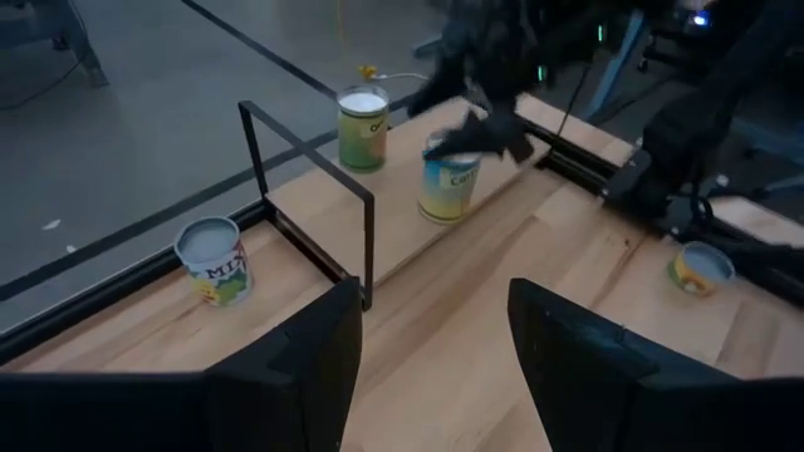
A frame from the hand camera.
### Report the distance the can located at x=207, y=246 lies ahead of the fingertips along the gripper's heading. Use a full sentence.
For the fingertips to be even with the can located at x=207, y=246, the arm must advance 29.5 centimeters.

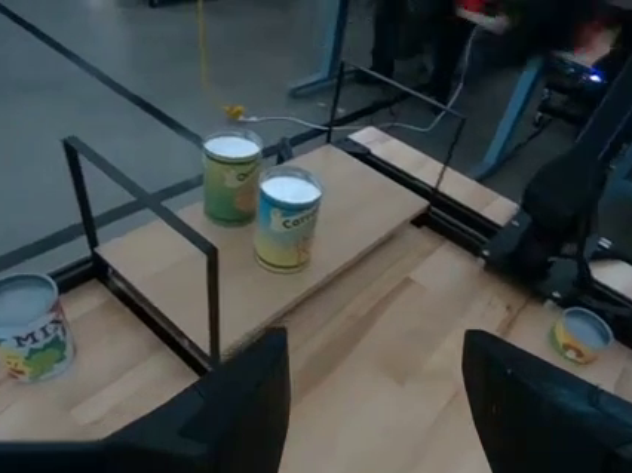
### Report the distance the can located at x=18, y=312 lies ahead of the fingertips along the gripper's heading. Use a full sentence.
For the fingertips to be even with the can located at x=18, y=312, the arm must advance 27.7 centimeters.

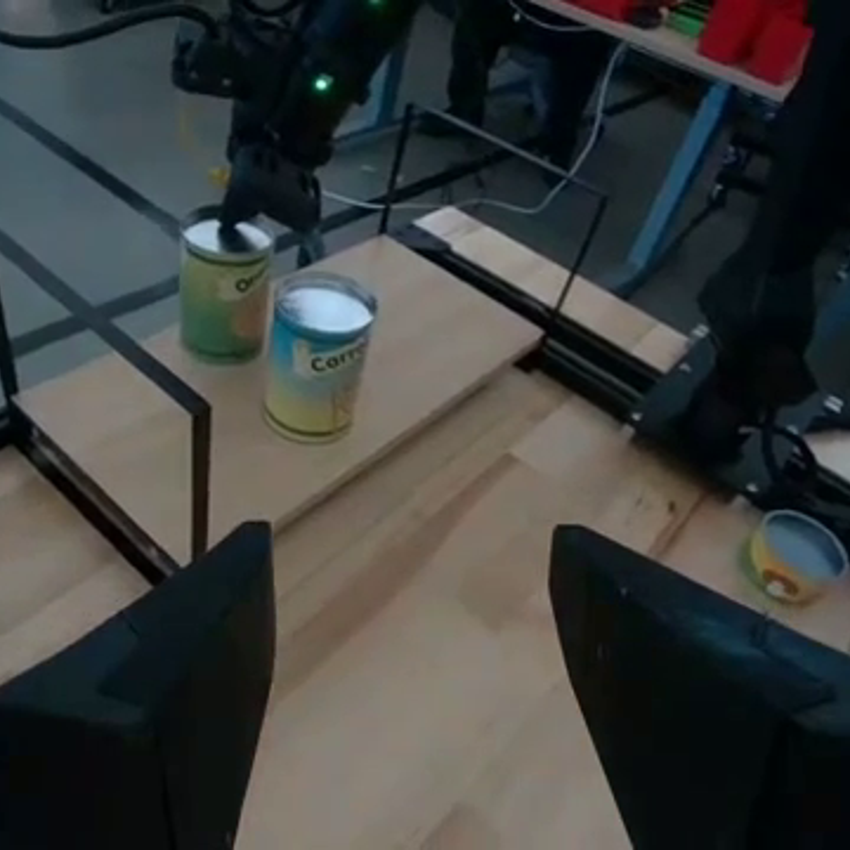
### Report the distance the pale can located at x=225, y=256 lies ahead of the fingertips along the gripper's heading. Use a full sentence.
For the fingertips to be even with the pale can located at x=225, y=256, the arm must advance 43.3 centimeters.

